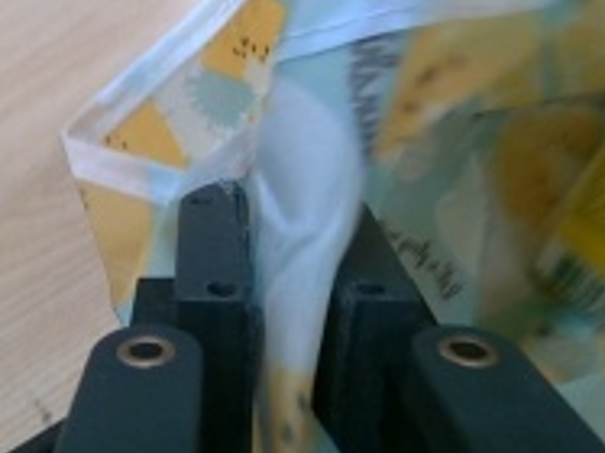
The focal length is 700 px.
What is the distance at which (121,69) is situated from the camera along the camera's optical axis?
25.0 centimetres

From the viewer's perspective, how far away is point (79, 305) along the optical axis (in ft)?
0.672

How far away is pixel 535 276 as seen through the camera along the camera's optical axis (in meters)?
0.197

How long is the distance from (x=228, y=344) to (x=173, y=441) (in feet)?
0.069

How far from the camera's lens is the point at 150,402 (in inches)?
2.45

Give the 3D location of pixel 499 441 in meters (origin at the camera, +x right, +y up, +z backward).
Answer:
(0.016, -0.018, -0.062)

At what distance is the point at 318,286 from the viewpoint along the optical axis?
8.4 cm

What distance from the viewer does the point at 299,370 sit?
8.2 cm

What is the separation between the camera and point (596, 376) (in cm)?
19.0

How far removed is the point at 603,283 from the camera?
184mm

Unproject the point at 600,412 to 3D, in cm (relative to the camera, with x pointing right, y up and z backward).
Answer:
(7.0, -4.4, -18.2)

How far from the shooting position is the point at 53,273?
0.210 meters

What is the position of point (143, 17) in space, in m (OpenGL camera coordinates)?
(-0.061, 0.080, -0.262)
